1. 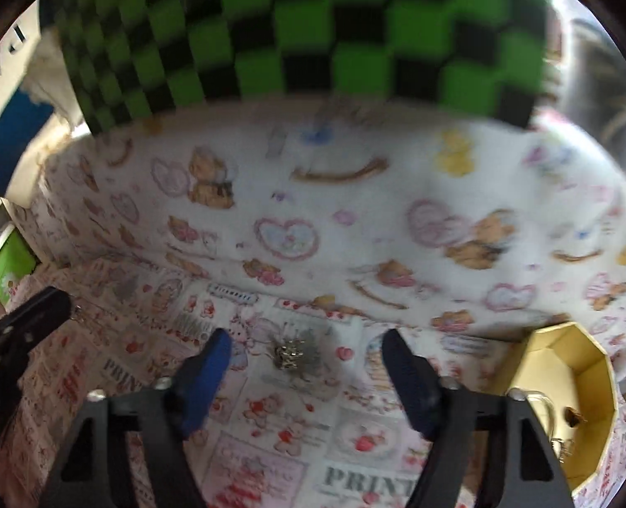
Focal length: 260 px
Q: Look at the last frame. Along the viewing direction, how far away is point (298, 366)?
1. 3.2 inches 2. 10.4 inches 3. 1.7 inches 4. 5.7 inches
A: 4. 5.7 inches
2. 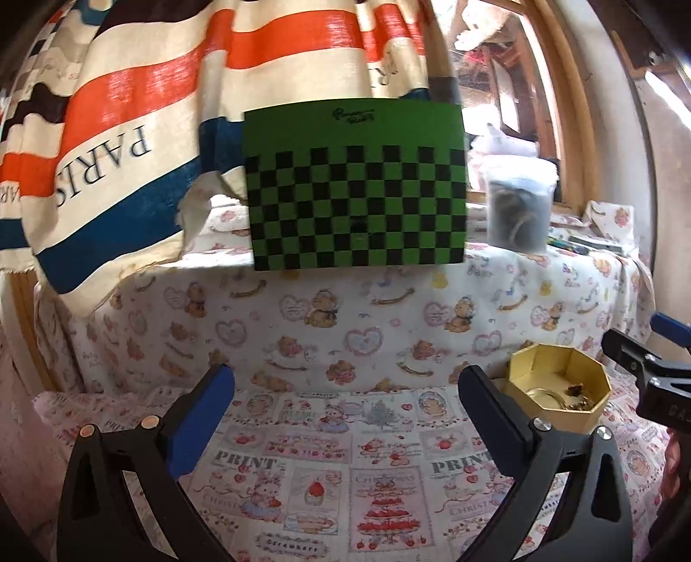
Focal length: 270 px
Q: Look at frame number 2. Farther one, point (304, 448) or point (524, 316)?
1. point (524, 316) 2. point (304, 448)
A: 1. point (524, 316)
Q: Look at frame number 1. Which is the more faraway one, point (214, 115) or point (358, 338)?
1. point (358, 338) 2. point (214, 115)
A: 1. point (358, 338)
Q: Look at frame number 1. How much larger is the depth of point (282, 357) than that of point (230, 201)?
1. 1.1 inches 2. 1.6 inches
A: 1. 1.1 inches
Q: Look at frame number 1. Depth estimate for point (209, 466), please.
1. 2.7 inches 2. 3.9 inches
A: 2. 3.9 inches
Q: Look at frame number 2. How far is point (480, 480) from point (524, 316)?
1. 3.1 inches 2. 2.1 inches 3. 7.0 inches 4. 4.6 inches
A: 3. 7.0 inches
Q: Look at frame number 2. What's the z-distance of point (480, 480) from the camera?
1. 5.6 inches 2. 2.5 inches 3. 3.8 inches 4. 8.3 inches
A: 1. 5.6 inches
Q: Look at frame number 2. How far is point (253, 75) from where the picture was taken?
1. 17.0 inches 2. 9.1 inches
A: 2. 9.1 inches
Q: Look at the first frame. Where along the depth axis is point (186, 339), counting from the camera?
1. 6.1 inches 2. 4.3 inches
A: 1. 6.1 inches
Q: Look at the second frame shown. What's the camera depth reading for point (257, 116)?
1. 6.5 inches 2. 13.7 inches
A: 1. 6.5 inches
